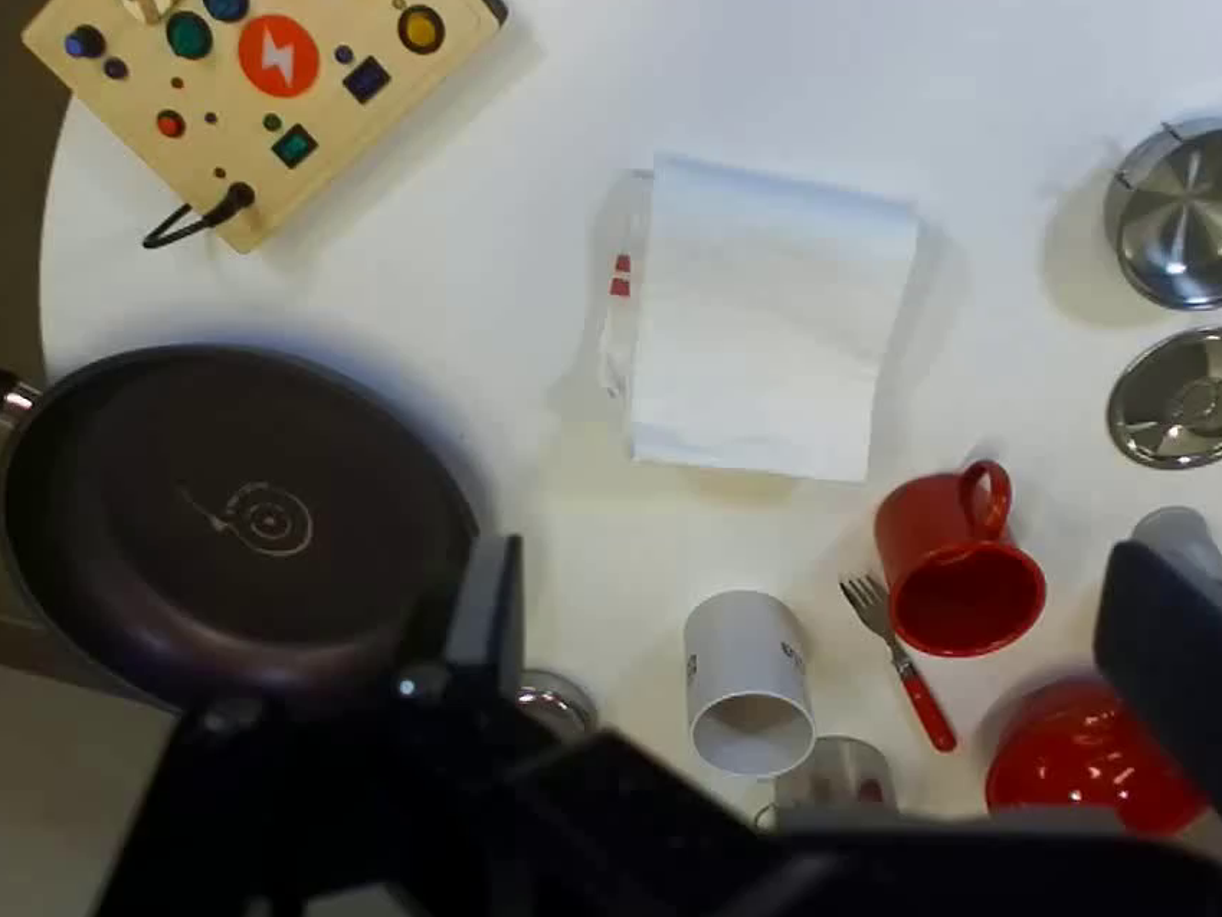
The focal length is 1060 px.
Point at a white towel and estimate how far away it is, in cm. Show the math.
Position in the image: (776, 267)
Opposite edges: (748, 469), (789, 181)
Span in pixels = √((789 - 748)² + (469 - 181)²) = 291 px
Real span ≈ 16.6 cm
Depth = focal length × real span / span in pixels = 1060 × 16.6 / 291 = 60.5 cm
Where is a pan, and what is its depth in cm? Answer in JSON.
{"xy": [233, 518], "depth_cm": 72.1}
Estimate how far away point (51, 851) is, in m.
1.546
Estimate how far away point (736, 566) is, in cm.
72.6
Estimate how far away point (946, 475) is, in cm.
67.4
